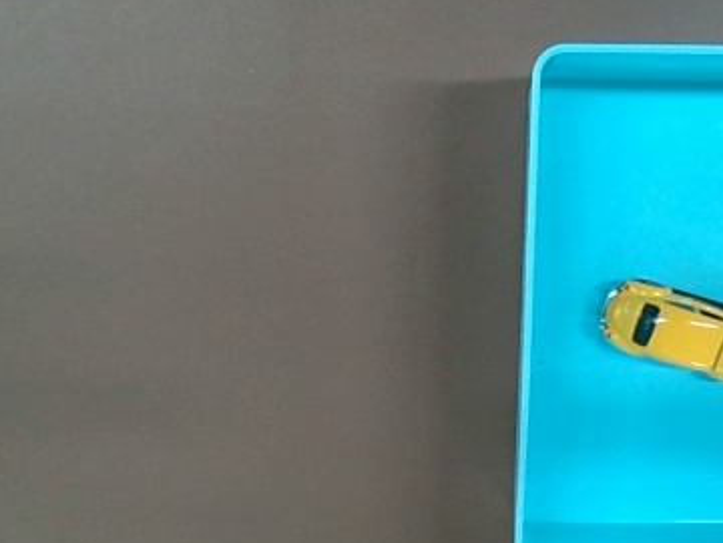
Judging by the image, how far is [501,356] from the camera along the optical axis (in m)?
0.506

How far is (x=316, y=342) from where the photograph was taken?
0.517m

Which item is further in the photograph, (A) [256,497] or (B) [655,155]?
(A) [256,497]

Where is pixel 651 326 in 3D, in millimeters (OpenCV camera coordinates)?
(177, 34, 460)

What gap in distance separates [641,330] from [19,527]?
0.450 metres

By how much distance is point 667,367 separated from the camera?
0.494 m

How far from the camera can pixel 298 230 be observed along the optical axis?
50.5cm

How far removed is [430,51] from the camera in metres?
0.477

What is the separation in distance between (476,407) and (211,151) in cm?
23.7

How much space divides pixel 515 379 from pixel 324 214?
165 mm

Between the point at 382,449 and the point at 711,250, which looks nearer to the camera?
the point at 711,250

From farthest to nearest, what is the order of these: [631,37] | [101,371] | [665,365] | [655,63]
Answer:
[101,371] > [665,365] > [631,37] > [655,63]

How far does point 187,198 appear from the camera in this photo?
509 millimetres

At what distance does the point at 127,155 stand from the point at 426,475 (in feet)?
0.935

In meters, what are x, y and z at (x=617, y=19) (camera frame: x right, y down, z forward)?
(0.154, -0.151, 0.462)

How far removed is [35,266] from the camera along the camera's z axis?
527 millimetres

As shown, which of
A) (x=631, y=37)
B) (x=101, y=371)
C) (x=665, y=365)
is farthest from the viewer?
(x=101, y=371)

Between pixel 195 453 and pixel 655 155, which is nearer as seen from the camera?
pixel 655 155

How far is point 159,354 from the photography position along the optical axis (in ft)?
1.736

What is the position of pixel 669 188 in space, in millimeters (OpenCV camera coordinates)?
(193, -52, 474)

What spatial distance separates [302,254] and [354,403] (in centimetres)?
10.5

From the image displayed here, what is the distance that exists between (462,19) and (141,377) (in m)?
0.310

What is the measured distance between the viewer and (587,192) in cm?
48.1
